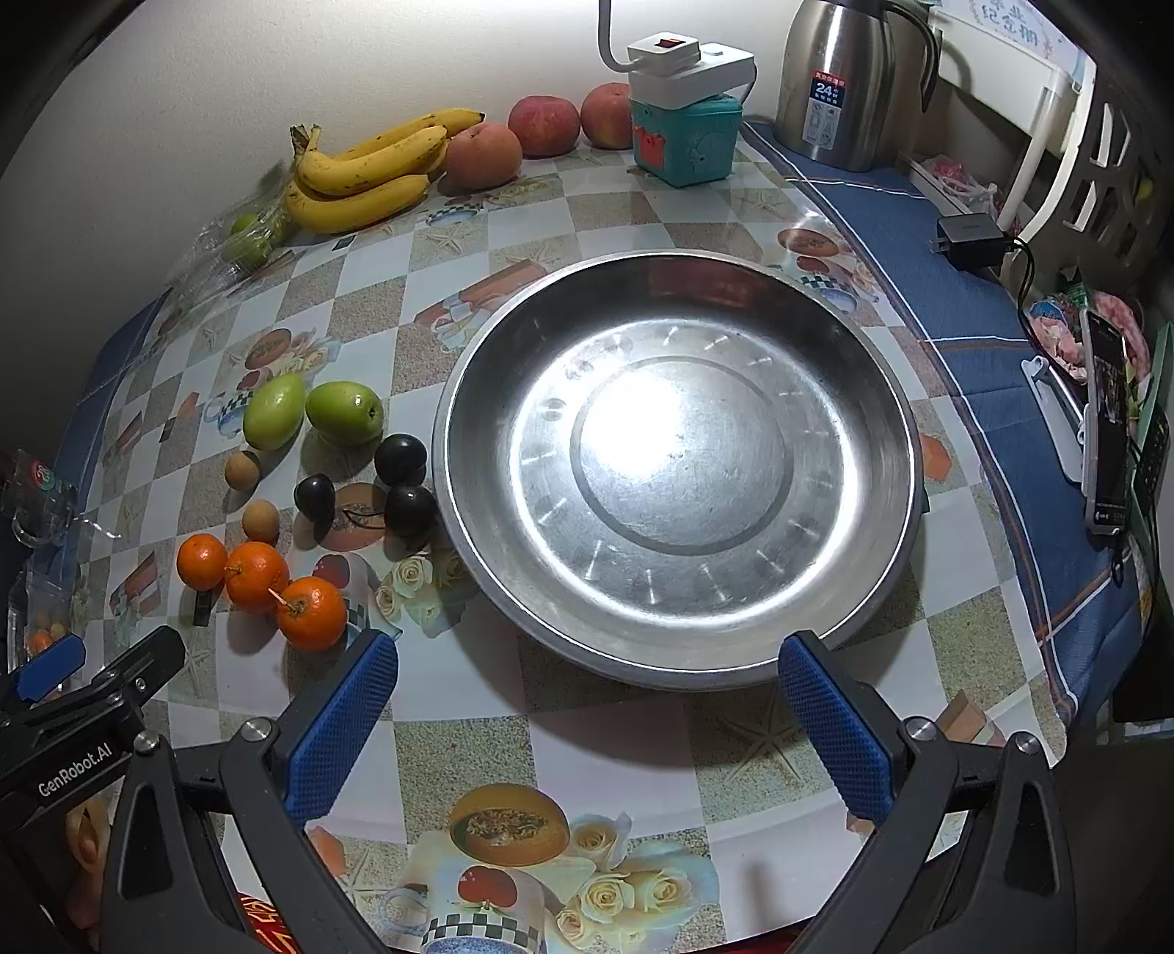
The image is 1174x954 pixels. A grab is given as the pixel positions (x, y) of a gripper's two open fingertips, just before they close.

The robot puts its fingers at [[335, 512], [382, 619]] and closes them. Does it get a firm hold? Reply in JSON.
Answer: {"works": false, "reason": "misses"}

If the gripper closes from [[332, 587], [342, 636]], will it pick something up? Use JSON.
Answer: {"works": false, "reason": "too_narrow"}

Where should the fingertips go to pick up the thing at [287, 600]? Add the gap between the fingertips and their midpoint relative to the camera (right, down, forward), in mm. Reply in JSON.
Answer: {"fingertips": [[313, 673], [335, 561]], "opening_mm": 59, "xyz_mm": [-131, 56, 194]}

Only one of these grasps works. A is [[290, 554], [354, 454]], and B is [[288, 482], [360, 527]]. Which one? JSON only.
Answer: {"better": "B", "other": "blocked"}

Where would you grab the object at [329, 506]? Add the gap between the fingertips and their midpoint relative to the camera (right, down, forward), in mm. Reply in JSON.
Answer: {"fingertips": [[303, 538], [346, 467]], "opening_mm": 47, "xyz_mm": [-146, -1, 222]}

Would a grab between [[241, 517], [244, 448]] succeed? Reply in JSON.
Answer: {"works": true}

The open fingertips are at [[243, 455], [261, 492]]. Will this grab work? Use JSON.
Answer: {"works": true}

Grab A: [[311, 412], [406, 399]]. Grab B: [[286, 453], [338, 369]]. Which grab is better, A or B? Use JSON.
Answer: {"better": "A", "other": "slips"}

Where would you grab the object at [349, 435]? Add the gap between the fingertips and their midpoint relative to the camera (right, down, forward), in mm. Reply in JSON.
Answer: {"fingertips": [[334, 478], [363, 376]], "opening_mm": 71, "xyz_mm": [-139, -48, 237]}

